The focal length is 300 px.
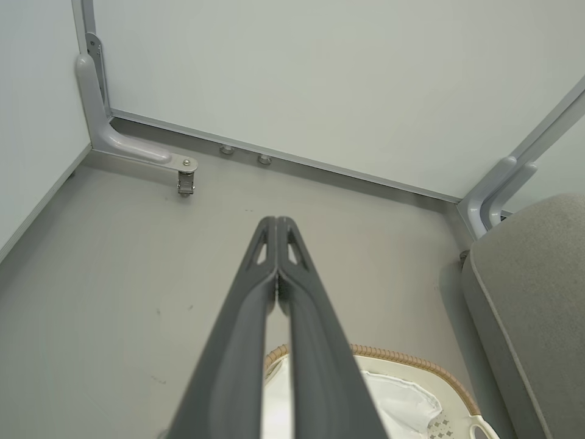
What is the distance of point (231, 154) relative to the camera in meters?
0.866

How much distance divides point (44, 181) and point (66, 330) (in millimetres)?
258

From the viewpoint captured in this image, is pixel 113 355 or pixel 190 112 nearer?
pixel 113 355

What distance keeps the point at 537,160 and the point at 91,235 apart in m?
1.072

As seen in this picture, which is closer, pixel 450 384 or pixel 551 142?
pixel 450 384

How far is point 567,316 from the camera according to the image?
461 millimetres

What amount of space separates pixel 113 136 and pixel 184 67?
0.712 ft

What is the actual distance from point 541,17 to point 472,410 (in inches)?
27.01

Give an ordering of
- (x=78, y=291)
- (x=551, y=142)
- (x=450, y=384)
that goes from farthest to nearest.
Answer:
(x=551, y=142), (x=78, y=291), (x=450, y=384)

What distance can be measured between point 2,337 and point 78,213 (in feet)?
0.889

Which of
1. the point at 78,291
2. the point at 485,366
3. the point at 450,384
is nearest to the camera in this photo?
the point at 450,384

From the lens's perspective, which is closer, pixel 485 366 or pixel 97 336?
pixel 97 336

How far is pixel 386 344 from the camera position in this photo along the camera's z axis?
0.606m

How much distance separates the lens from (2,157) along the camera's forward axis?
372 mm

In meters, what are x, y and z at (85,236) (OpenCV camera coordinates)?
(-0.415, 0.033, 0.560)

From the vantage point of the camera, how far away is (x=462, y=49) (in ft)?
2.011

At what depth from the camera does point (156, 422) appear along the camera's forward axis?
0.405m

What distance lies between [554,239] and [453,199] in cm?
38.9

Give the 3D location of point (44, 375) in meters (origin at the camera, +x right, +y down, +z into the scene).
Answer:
(-0.370, 0.234, 0.394)

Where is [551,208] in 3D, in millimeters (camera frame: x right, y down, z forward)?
(461, -20, 552)

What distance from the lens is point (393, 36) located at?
0.598 m

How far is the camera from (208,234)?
65.6 centimetres

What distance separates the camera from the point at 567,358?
44.1cm
